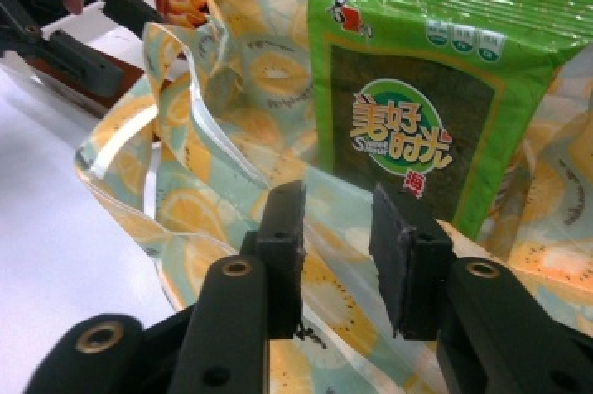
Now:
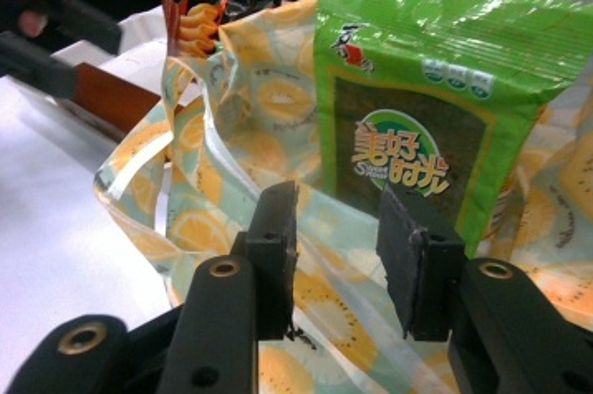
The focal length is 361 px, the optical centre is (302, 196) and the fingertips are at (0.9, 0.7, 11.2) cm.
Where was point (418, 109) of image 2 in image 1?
[420, 77]
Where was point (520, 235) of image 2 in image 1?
[527, 212]
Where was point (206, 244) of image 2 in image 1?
[197, 225]
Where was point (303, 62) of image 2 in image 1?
[298, 31]
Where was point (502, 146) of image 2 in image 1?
[512, 115]
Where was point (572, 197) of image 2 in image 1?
[583, 171]
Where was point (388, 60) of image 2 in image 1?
[388, 23]
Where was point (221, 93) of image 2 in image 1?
[210, 66]
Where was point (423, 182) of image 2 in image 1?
[425, 157]
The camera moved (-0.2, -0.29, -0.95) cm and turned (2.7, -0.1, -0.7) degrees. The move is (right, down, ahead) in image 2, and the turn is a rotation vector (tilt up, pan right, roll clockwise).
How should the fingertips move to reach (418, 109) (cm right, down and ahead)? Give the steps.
In image 1: (420, 77)
Lens distortion: small
With the camera's turn undone = (420, 77) rotated by (-2.7, 0.1, 0.7) degrees = (420, 97)
Shift in y = 97 - 109 = -12 px
Pixels from centre = 97 - 196 = -99 px
Depth = (focal length * move down - pixels from centre * move ahead) / shift = (361 * (-0.29) - (-99) * (-0.95)) / (-12) = (-104.69 - 94.05) / (-12) = -198.74 / (-12) = 16.6 cm
Right of the camera = (x - centre x) * depth / focal length = (418 - 302) * 16.6 / 361 = 5.3 cm
Down from the camera = (y - centre y) * depth / focal length = (109 - 196) * 16.6 / 361 = -4.0 cm
From the fingertips = (right, down, depth) - fingertips = (5.3, -4.0, 16.6) - (0.9, 0.7, 11.2) = (4.4, -4.7, 5.4) cm
If I closed now, would that point be between the fingertips? no
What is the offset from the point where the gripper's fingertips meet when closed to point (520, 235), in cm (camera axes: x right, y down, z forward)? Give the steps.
In image 1: (527, 212)
Lens distortion: small
With the camera's turn undone = (527, 212) rotated by (-2.7, 0.1, 0.7) degrees = (528, 232)
Shift in x = 528 - 520 = 8 px, too small to triangulate
Estimated depth: about 19.2 cm
Right of the camera = (x - centre x) * depth / focal length = (520 - 302) * 19.2 / 361 = 11.6 cm
Down from the camera = (y - centre y) * depth / focal length = (235 - 196) * 19.2 / 361 = 2.1 cm
From the fingertips = (right, down, depth) - fingertips = (11.6, 2.1, 19.2) - (0.9, 0.7, 11.2) = (10.7, 1.4, 8.0) cm
If I closed now, would that point be between the fingertips? no
